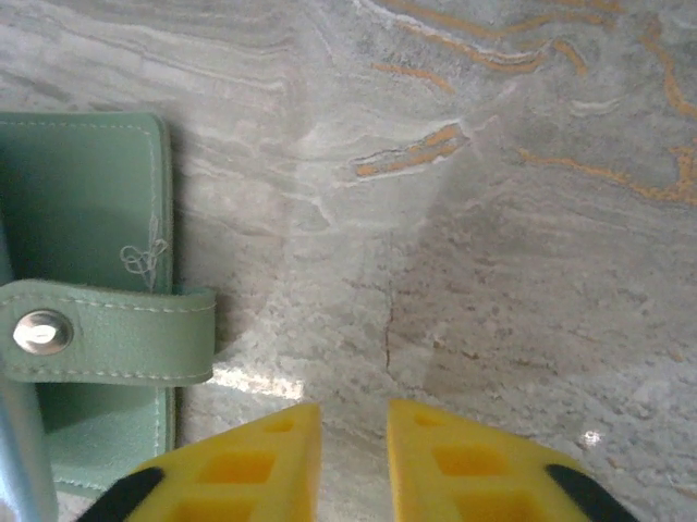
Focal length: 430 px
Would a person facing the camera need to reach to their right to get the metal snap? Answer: Yes
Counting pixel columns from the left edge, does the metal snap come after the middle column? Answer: No
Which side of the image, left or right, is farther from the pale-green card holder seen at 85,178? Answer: Right
